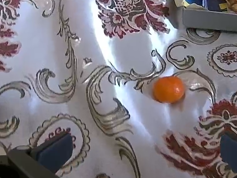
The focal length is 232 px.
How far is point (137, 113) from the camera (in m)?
0.249
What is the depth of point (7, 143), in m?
0.195
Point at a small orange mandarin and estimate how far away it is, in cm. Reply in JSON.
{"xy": [169, 89], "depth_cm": 28.3}
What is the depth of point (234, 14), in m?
0.345
